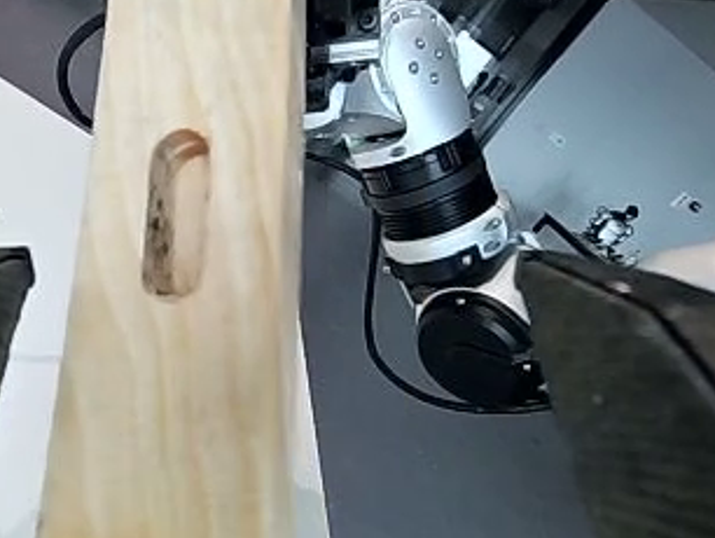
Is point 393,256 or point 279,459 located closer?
point 279,459

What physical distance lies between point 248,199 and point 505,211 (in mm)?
270

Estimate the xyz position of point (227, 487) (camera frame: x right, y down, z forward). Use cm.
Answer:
(-1.8, 3.0, 9.8)

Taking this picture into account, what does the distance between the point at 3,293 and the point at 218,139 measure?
4.2 centimetres

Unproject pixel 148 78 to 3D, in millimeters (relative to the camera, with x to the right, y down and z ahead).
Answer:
(-35, -32, 115)

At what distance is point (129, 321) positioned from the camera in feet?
0.340

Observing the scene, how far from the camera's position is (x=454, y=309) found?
340 mm

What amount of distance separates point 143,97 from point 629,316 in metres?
0.080

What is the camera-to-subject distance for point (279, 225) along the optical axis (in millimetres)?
108

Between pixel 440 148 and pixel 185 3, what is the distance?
0.223 m

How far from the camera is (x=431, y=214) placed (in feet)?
1.116

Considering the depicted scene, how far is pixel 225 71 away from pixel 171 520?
0.070m

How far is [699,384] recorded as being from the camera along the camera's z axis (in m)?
0.066

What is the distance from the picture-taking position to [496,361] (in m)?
0.337

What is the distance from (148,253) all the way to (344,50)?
14.3 centimetres

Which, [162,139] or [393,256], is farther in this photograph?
[393,256]

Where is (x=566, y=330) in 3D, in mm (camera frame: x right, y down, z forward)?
(24, 7, 89)

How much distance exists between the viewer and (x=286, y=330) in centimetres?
10.8

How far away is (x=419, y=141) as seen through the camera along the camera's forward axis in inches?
12.93

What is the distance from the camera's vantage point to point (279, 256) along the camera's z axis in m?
0.107

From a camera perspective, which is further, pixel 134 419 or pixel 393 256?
pixel 393 256
